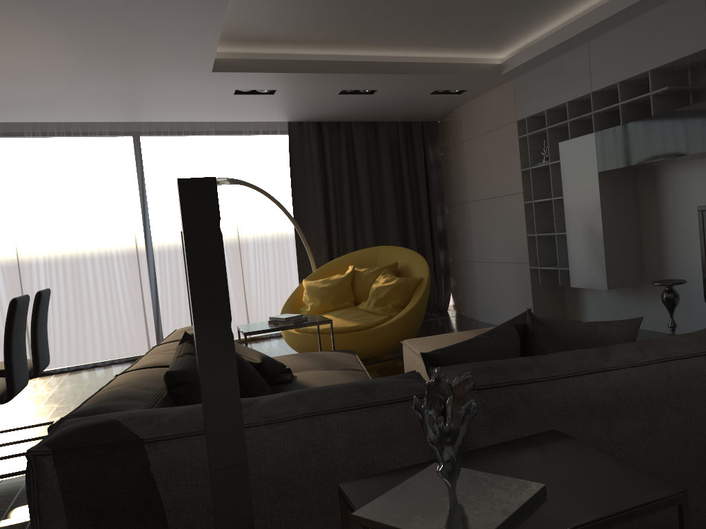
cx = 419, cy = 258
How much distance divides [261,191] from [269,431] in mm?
4640

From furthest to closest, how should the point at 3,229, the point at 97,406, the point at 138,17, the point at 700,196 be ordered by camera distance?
1. the point at 3,229
2. the point at 700,196
3. the point at 138,17
4. the point at 97,406

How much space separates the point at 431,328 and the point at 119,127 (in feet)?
13.3

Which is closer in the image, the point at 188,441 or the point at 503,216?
the point at 188,441

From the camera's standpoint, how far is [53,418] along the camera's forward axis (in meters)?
4.46

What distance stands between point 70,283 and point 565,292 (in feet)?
16.8

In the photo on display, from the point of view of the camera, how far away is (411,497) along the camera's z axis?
1.24m

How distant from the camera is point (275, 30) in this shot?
4465 millimetres

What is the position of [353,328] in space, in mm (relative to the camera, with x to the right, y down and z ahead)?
(-560, 594, 5107)

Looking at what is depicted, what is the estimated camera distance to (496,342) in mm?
2083

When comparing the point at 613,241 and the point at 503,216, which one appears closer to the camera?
the point at 613,241

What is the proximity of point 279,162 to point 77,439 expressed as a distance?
20.3 feet

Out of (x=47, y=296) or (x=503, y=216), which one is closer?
(x=47, y=296)

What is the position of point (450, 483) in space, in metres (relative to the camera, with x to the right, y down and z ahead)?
(0.06, 0.45, 1.22)

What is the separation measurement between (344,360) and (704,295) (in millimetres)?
2628

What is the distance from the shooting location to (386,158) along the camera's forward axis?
298 inches

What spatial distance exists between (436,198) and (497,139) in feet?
6.13

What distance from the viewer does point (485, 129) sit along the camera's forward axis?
6.50m

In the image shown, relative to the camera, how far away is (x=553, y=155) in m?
5.49

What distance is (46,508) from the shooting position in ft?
4.82

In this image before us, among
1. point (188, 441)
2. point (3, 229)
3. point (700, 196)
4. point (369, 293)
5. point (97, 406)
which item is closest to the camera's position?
point (188, 441)

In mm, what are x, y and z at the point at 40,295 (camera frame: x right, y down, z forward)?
(-2495, 241, 3989)

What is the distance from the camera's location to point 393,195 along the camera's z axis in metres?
7.64
